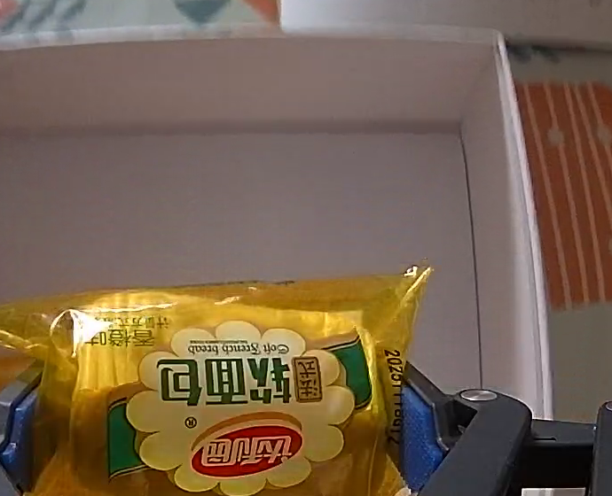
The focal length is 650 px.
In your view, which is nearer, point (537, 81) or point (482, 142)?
point (482, 142)

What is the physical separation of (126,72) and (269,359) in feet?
0.47

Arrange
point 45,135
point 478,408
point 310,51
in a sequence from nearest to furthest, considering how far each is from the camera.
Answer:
point 478,408
point 310,51
point 45,135

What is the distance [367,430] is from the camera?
11.2 cm

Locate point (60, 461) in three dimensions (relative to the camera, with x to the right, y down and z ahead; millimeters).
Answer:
(-42, 38, 106)

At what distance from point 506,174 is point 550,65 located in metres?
0.09

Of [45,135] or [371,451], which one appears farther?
[45,135]

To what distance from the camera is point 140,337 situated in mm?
112

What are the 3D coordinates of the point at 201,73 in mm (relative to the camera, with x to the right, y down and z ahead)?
(-35, -60, 219)

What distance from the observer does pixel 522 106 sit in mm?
250

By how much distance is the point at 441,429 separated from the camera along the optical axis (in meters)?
0.10

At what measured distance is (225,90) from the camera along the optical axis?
225 mm

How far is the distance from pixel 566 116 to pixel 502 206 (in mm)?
73

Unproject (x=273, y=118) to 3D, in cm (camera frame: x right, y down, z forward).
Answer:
(-1.1, -4.7, 23.8)

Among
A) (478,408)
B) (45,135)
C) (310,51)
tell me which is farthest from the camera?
(45,135)

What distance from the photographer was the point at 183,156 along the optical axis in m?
0.24

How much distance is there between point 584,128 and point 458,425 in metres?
0.19

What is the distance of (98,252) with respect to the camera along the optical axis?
0.22 metres

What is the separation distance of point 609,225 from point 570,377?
61 mm

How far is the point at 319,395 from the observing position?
0.11 metres

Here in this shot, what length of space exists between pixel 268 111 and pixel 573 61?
134 millimetres

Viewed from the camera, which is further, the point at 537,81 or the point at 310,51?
the point at 537,81

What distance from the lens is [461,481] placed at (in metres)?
0.08
